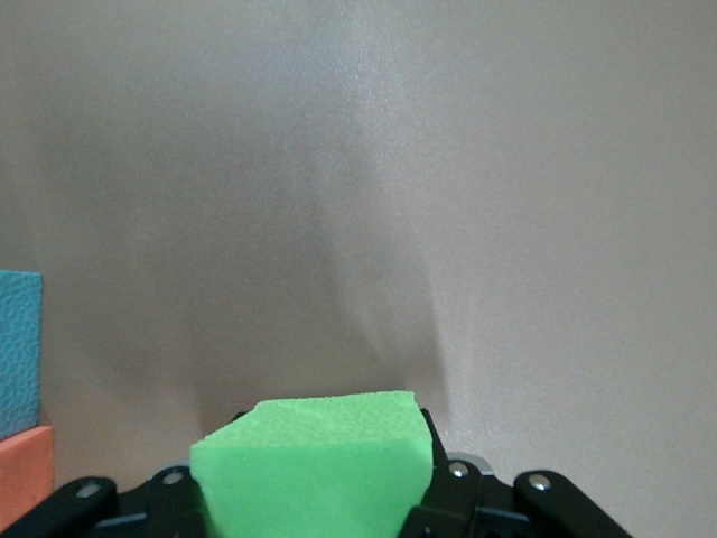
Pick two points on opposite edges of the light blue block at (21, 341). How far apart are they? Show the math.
Real span: about 5.8 cm
Opposite edges: (21, 272), (21, 430)
Apparent span = 430 - 272 = 158 px
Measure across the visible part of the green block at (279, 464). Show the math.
Real span: about 5.7 cm
Opposite edges: (191, 464), (431, 464)
Apparent span = 431 - 191 = 240 px
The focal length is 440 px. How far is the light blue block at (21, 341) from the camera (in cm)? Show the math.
Distance from the camera = focal length * real span / apparent span = 440 * 5.8 / 158 = 16.2 cm
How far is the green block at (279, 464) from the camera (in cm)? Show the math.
Distance from the camera = focal length * real span / apparent span = 440 * 5.7 / 240 = 10.4 cm
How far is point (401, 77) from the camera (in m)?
0.180
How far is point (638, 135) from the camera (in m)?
0.183
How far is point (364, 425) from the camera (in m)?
0.119
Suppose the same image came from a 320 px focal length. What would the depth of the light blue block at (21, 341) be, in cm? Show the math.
Distance from the camera = focal length * real span / apparent span = 320 * 5.8 / 158 = 11.7 cm
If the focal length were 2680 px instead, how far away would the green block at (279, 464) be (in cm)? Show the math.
Distance from the camera = focal length * real span / apparent span = 2680 * 5.7 / 240 = 63.6 cm
